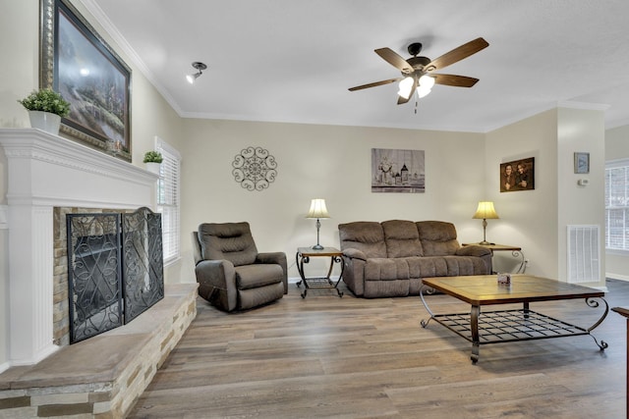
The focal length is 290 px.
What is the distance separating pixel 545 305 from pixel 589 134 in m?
2.58

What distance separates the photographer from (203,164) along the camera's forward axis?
14.6ft

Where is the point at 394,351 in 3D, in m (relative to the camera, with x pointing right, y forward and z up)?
(0.64, 2.32, -1.15)

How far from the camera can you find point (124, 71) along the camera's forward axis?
2590mm

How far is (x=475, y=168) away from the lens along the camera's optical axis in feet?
17.3

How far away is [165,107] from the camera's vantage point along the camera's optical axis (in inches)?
147

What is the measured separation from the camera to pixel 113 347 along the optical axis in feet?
5.23

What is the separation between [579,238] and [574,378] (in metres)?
2.99

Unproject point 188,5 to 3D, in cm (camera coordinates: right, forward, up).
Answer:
(-93, 212, 151)

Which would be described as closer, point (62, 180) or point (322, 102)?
point (62, 180)

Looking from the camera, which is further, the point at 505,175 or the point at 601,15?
the point at 505,175

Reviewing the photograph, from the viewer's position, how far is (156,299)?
2480 millimetres

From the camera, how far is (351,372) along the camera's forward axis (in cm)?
202

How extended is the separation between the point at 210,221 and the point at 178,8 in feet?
9.65

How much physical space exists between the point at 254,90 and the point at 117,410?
3326 mm

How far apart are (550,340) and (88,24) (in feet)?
14.7

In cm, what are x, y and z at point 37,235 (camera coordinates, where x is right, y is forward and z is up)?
(-139, 145, -13)

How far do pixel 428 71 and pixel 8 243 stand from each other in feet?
10.1

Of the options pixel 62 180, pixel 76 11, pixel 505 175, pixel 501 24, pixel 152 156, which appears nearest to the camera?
pixel 62 180

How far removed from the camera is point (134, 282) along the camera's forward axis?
87.5 inches

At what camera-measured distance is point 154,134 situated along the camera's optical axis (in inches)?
131

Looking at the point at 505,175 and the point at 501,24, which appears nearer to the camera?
the point at 501,24

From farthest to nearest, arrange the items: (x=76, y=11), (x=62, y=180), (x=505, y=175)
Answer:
1. (x=505, y=175)
2. (x=76, y=11)
3. (x=62, y=180)
